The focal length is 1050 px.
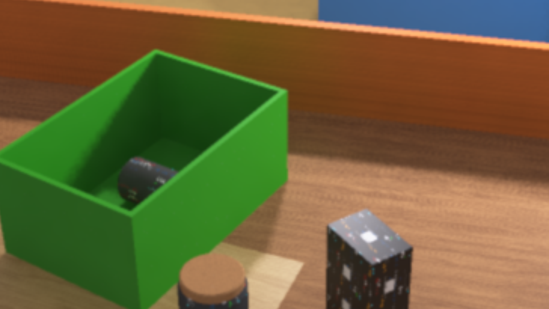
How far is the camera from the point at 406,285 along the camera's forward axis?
4.422ft

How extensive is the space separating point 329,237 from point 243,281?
0.465ft

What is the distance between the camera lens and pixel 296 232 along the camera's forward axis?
1.602 metres

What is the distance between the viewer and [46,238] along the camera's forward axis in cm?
149.3

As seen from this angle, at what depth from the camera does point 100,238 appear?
1.420 m

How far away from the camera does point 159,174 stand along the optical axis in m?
1.607

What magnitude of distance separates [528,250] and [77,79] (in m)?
0.904

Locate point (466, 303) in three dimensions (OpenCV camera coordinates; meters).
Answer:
(0.266, 0.207, 1.467)

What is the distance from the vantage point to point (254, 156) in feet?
5.229

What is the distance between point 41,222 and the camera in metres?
1.479

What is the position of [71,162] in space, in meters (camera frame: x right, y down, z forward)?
(-0.316, 0.012, 1.626)

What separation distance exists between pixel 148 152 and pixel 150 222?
0.397 metres

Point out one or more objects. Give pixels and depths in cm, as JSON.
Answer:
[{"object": "box", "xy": [368, 282], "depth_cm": 131.0}]

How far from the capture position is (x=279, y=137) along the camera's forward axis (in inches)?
64.90
